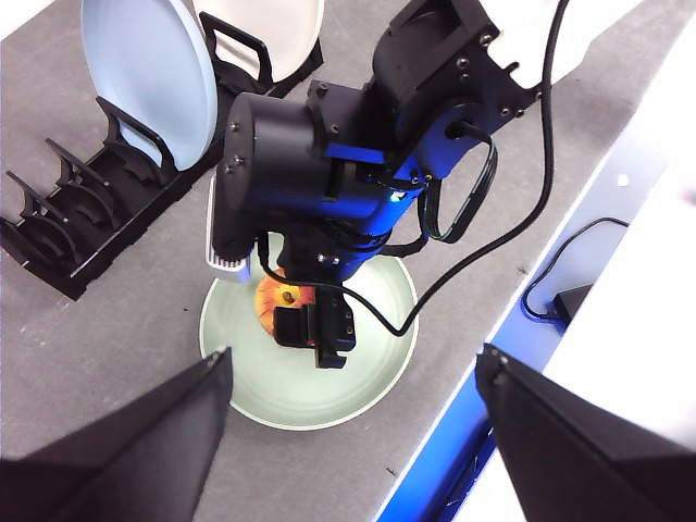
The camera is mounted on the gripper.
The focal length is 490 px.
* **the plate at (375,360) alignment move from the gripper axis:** 0.7 in to the right; 6.5 in down
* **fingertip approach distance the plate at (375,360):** 10.6 in
